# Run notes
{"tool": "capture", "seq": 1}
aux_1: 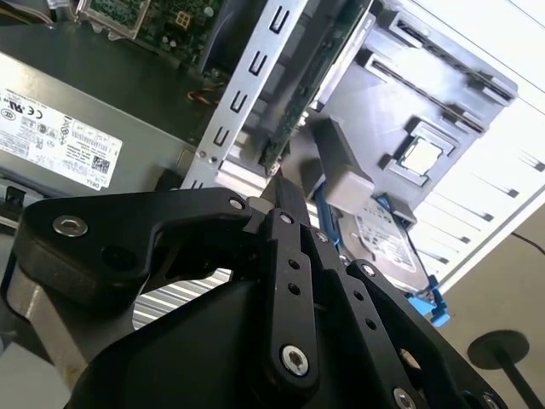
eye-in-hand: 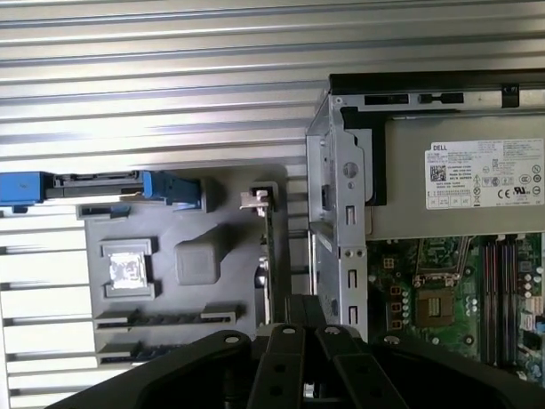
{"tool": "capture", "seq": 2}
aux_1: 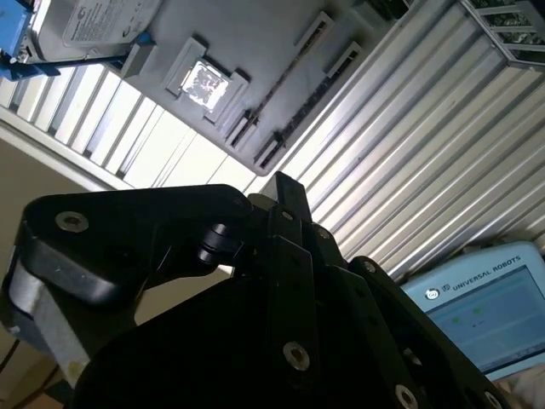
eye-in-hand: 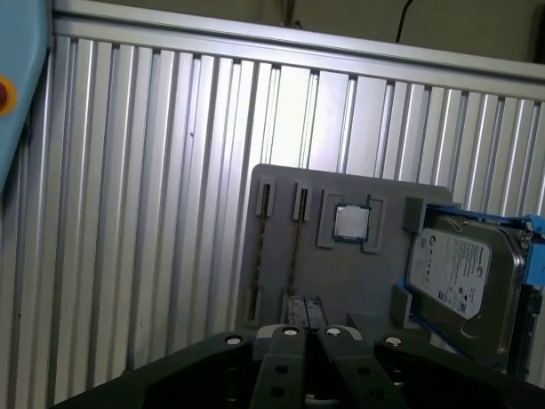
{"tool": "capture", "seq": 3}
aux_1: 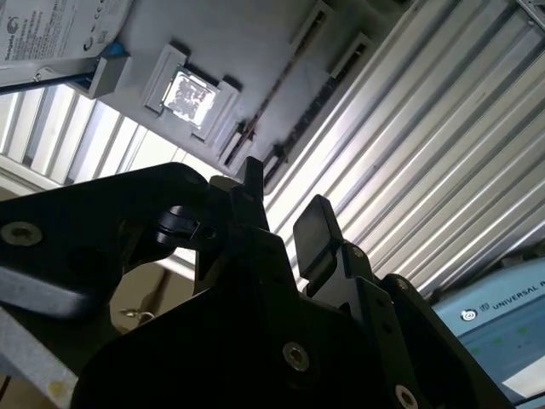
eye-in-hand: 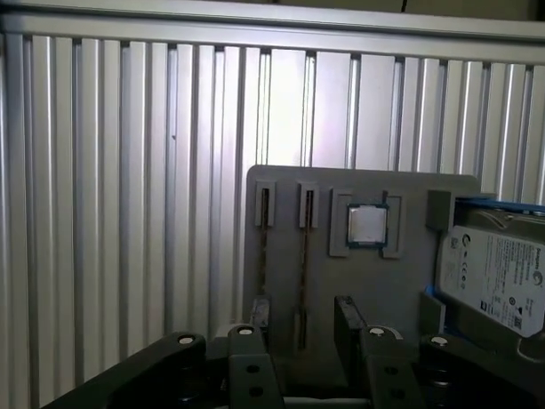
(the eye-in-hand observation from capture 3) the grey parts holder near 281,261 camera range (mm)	307
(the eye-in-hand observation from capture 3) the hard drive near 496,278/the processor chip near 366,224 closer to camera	hard drive
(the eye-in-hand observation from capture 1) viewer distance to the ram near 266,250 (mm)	296
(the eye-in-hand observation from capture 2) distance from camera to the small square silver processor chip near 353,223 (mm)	348
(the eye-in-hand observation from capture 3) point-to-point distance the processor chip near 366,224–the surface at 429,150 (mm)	91
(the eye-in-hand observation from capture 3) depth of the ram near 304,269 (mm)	305
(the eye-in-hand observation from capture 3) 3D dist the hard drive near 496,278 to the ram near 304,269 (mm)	143
